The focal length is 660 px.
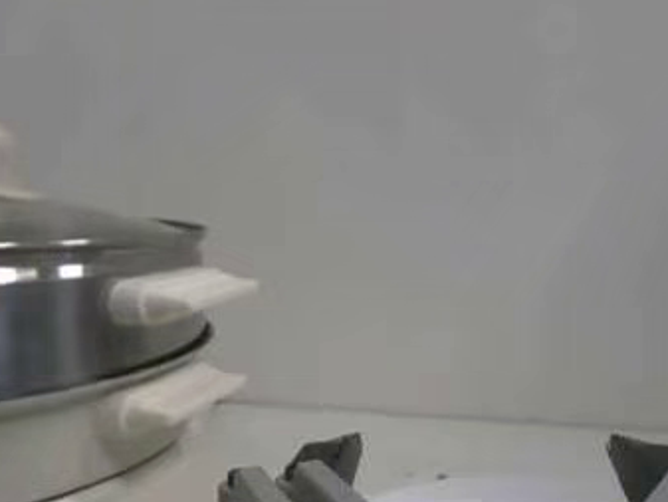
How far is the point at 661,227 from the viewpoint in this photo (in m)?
0.61

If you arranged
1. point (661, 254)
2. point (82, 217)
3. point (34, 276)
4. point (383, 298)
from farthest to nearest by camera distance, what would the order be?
1. point (383, 298)
2. point (661, 254)
3. point (82, 217)
4. point (34, 276)

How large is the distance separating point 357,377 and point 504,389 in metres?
0.16

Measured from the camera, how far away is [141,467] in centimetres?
37.2

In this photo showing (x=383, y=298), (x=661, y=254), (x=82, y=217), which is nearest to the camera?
(x=82, y=217)

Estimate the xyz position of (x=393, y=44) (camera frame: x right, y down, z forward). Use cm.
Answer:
(6.2, -20.6, 67.4)

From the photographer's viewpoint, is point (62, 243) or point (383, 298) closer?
point (62, 243)

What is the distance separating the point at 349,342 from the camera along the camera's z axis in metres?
0.71

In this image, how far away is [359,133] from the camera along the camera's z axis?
2.263 ft

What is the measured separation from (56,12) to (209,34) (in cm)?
16.8

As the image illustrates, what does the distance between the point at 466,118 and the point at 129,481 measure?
457 millimetres

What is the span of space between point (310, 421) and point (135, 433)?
356mm

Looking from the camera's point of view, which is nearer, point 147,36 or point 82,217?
point 82,217

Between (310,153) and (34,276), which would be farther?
(310,153)

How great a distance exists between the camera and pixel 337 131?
696 millimetres

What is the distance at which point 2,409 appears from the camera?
314 mm

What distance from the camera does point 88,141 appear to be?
2.542 feet

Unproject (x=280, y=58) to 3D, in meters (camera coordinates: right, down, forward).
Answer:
(-0.050, -0.195, 0.708)

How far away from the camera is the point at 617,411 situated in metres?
0.64

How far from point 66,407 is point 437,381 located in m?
0.43

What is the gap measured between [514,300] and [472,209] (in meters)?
0.10

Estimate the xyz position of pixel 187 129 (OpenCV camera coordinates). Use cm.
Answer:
(-14.9, -12.5, 74.2)

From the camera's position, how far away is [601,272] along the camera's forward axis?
630 mm
